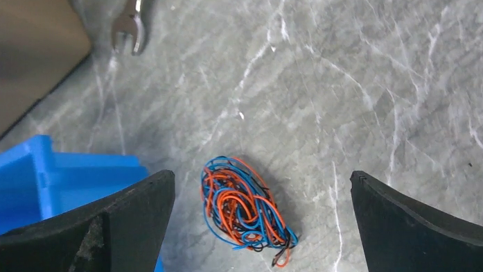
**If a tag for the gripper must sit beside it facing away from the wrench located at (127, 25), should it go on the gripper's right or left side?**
right

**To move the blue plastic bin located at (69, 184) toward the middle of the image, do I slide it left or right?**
right

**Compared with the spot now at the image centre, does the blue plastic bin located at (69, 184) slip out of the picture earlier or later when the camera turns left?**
later

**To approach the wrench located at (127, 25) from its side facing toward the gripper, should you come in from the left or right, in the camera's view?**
right

